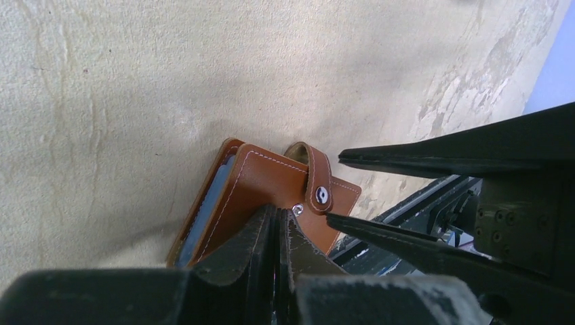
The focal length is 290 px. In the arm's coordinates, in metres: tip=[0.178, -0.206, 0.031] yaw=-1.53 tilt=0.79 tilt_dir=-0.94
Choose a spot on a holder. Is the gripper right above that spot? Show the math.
Holder: at (264, 183)
Spot straight below the gripper: (247, 192)
Offset right in the image ≈ -0.002 m
Offset up in the image ≈ 0.015 m
Image right, in the arm's axes = (cos(yaw), sin(yaw)) = (cos(-1.53), sin(-1.53)) = (0.041, -0.999)
Image up, in the arm's axes = (-sin(yaw), cos(yaw)) = (0.999, 0.041)
Move = offset right × image right + offset up × image up = -0.002 × (0.041, -0.999) + 0.015 × (0.999, 0.041) = (0.015, 0.003) m
Goal = tip + move = (0.178, -0.206) + (0.015, 0.003) = (0.193, -0.203) m
Length of the move = √(0.015² + 0.003²) = 0.015 m
Lined up (within 0.02 m)? 0.015 < 0.02, so yes
